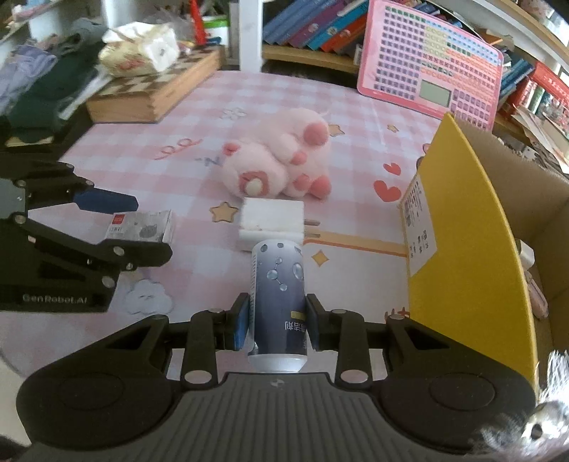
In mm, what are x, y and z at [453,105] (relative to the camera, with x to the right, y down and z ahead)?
(354, -260, 392)

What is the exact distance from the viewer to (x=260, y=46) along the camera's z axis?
42.4 cm

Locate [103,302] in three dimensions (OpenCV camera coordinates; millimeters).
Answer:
(-81, 31, 104)

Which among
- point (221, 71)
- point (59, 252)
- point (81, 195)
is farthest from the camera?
point (221, 71)

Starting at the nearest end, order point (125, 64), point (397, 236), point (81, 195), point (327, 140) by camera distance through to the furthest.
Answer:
point (81, 195)
point (327, 140)
point (397, 236)
point (125, 64)

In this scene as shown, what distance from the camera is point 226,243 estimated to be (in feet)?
0.738

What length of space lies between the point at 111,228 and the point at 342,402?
0.637ft

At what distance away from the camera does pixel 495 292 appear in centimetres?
9.8

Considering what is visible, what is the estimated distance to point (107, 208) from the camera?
0.177 m

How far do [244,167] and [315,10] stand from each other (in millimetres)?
457

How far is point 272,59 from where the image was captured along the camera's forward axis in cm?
48.9

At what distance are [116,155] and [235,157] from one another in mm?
195

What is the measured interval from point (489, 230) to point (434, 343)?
92 millimetres

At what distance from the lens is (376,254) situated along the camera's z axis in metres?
0.227

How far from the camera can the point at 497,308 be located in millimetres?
93

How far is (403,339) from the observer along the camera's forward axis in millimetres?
69

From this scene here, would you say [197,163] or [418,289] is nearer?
[418,289]

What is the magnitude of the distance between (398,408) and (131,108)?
0.430 metres

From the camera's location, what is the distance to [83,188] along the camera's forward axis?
155mm

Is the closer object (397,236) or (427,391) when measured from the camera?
(427,391)

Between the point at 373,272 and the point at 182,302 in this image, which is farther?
the point at 373,272

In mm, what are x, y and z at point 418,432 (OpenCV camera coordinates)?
(27, 37, 34)

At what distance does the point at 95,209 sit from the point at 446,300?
0.259 metres
